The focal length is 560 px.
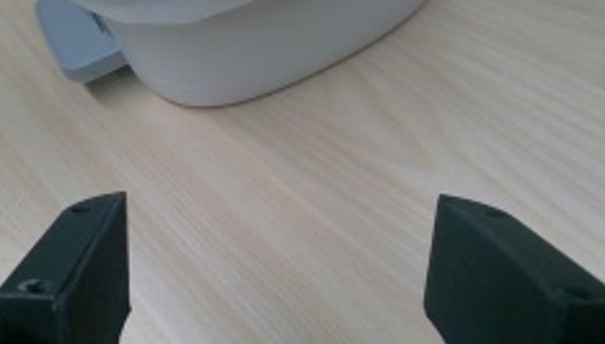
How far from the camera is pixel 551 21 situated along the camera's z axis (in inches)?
11.34

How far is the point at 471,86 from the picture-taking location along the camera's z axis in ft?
0.893

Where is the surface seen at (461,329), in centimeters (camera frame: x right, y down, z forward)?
(2.6, 2.6, 9.6)

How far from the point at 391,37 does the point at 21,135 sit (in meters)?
0.197

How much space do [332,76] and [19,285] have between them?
23.0 centimetres

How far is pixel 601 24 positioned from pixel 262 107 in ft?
0.531

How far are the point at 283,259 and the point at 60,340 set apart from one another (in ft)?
0.564

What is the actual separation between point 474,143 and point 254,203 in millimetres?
99

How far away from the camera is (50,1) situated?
28.8cm

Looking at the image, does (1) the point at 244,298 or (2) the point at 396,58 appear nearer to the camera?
(1) the point at 244,298

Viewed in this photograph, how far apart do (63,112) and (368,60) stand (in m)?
0.160

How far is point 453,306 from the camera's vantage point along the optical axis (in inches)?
3.88

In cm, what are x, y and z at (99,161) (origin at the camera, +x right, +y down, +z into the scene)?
(-10.0, -0.5, 26.7)

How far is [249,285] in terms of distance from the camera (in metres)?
0.229

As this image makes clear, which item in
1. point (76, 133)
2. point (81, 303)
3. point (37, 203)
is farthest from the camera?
point (76, 133)

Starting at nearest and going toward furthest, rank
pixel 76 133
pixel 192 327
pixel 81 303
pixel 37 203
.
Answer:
pixel 81 303 → pixel 192 327 → pixel 37 203 → pixel 76 133

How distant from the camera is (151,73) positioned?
25.9 cm

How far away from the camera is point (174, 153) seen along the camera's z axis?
266 millimetres

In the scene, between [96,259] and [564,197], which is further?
[564,197]

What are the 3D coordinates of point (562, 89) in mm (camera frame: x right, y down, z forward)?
(113, -36, 267)

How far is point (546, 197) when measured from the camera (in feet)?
0.789

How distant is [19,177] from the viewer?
0.875 feet

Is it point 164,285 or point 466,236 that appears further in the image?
point 164,285
